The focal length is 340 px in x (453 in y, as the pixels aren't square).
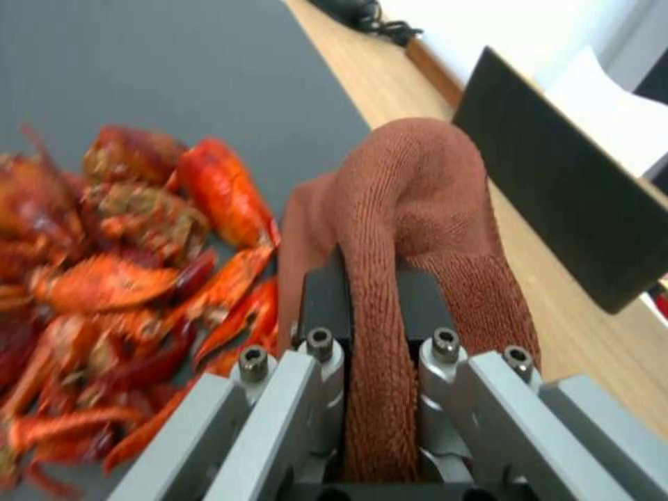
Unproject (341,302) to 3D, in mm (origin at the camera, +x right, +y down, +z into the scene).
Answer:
(3, 12, 106)

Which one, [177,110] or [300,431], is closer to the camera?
[300,431]

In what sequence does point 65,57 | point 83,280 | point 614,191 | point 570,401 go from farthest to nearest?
point 614,191
point 65,57
point 83,280
point 570,401

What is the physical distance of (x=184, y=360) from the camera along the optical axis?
134 millimetres

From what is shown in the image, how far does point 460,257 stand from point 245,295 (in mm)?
95

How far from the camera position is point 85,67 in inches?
8.61

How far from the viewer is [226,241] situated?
0.565 feet

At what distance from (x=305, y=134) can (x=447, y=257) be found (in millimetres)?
180

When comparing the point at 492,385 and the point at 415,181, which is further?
the point at 415,181

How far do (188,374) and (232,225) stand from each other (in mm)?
58

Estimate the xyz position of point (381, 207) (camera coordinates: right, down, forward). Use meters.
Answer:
(0.016, -0.011, 0.114)

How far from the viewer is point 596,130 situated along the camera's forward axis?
0.38 meters

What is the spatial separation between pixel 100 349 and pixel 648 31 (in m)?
0.75

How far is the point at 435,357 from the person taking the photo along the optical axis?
8.7 centimetres

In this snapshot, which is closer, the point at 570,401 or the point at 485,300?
the point at 570,401

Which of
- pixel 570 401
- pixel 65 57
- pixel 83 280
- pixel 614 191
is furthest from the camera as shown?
pixel 614 191

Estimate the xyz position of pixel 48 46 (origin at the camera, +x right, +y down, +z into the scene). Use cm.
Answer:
(-17.9, -9.8, 21.7)

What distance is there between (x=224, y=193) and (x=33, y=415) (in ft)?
0.31

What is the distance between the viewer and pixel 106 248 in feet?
0.44

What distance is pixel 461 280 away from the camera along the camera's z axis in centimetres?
13.0

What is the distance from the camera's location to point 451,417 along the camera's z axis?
0.277 feet

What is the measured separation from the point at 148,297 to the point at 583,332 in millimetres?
345

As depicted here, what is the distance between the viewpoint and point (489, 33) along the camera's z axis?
0.53 m
